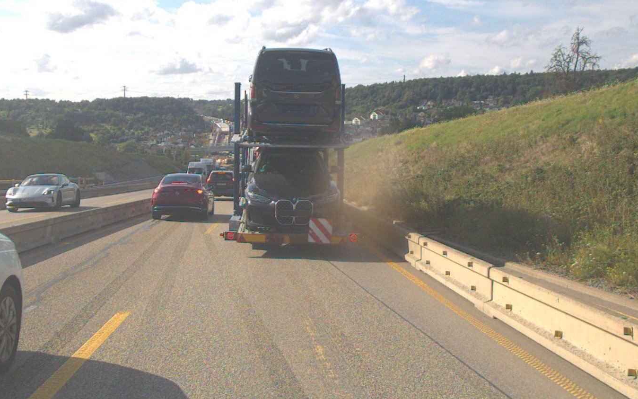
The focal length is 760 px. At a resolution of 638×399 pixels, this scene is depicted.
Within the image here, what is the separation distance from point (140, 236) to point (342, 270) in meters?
7.47

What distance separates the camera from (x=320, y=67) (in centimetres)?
1445

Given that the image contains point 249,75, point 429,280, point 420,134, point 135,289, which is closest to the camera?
point 135,289

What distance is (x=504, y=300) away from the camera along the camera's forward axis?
8573mm

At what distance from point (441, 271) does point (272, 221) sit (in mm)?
3873

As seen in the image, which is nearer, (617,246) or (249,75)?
(617,246)

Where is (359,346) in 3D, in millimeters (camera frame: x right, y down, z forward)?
(355, 1252, 6895)

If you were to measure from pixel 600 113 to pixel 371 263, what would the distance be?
27059mm

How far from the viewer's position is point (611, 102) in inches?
1491

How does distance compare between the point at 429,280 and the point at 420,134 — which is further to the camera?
the point at 420,134

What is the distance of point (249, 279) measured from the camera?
11.0 meters

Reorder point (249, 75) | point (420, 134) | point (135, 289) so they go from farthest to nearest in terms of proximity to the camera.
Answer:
point (420, 134) > point (249, 75) > point (135, 289)

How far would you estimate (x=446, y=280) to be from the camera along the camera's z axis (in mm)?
10755

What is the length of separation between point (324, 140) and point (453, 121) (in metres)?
56.7

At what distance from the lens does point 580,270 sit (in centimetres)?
1119

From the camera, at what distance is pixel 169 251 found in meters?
14.9

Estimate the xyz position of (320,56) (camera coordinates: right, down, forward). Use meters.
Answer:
(0.03, -2.58, 14.40)

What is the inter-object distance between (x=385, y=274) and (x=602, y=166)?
37.1 feet

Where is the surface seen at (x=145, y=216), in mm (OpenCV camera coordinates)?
(-5942, 564, 25935)

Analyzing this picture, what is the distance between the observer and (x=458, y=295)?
9.76 m

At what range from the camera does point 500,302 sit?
28.1ft

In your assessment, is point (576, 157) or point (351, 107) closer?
point (351, 107)

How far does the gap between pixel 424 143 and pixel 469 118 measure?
182 inches
